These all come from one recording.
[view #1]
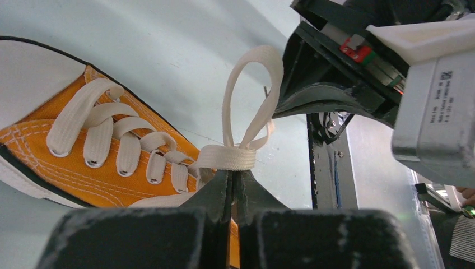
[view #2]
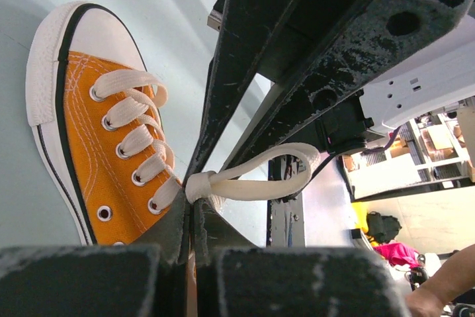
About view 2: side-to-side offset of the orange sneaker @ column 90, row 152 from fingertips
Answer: left 2.1 in
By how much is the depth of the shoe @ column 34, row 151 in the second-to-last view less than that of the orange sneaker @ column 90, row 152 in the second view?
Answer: 1.3 in
